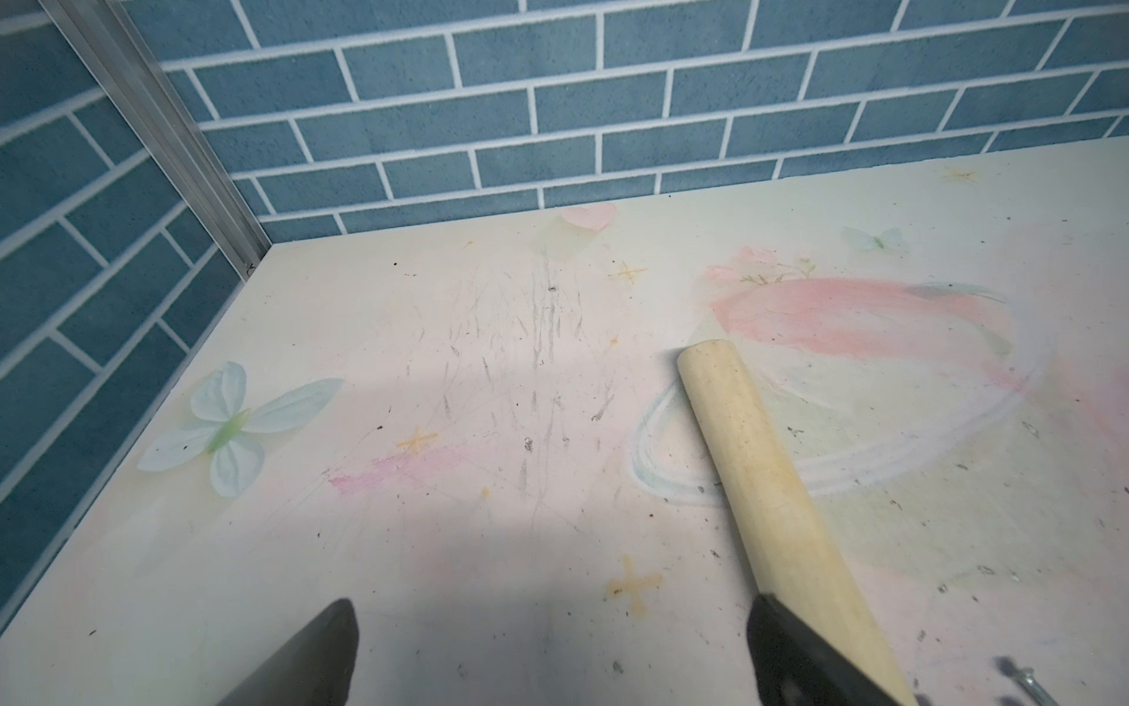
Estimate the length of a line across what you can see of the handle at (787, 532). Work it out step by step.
Physical size ≈ 3.3 cm
Endpoints: (747, 553), (820, 516)
Size in pixels = √((820 - 747)² + (553 - 516)²) = 82 px
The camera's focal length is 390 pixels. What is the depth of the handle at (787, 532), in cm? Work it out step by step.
Depth = focal length · physical size / size in pixels = 390 · 3.3 / 82 = 15.7 cm
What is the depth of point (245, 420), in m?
0.248
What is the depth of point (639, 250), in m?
0.323
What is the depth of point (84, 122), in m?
0.300
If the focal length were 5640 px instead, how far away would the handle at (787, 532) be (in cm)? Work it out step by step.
Depth = focal length · physical size / size in pixels = 5640 · 3.3 / 82 = 227.0 cm
